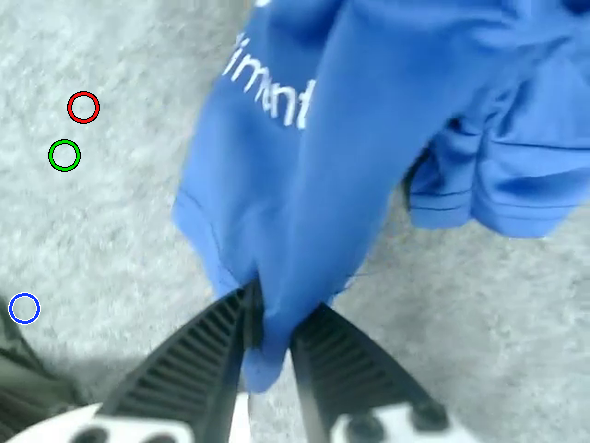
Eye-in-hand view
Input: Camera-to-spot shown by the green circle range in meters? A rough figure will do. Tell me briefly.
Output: Close to 0.22 metres.
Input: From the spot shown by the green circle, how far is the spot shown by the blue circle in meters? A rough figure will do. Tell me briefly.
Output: Looks like 0.09 metres.
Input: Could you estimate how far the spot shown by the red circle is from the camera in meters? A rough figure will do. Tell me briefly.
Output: 0.22 metres from the camera.
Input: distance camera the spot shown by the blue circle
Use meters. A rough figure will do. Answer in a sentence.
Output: The depth is 0.24 metres.
